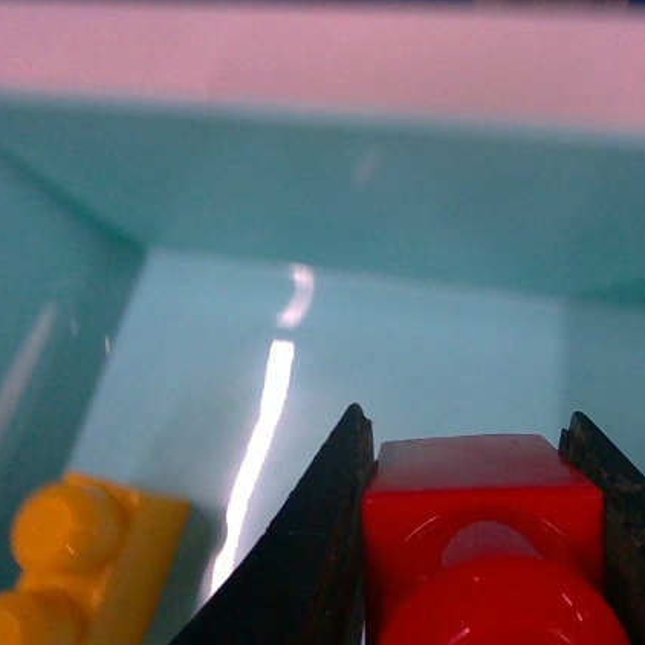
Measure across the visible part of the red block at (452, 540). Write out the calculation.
Physical span ~ 2.9 cm
Opposite edges: (364, 540), (602, 540)
Span in pixels = 602 - 364 = 238 px
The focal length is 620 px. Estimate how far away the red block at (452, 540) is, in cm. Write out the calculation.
Depth = focal length * physical span / span in pixels = 620 * 2.9 / 238 = 7.6 cm
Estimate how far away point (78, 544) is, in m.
0.190
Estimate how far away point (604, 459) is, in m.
0.084
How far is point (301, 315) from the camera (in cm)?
27.1
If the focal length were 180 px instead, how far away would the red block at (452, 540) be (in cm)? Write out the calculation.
Depth = focal length * physical span / span in pixels = 180 * 2.9 / 238 = 2.2 cm
